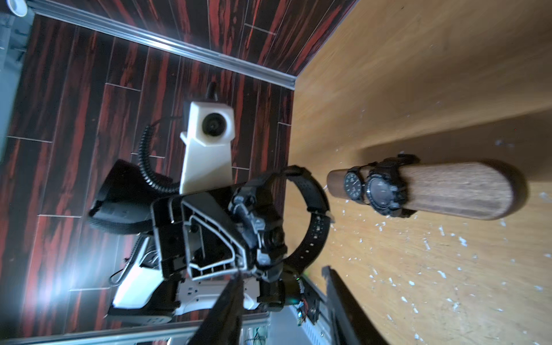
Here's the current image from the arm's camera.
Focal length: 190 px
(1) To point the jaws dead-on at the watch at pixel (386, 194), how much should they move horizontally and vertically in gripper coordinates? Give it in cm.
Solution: Right: 12.6 cm, down: 3.9 cm.
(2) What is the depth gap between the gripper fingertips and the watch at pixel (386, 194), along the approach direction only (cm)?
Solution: About 13.3 cm.
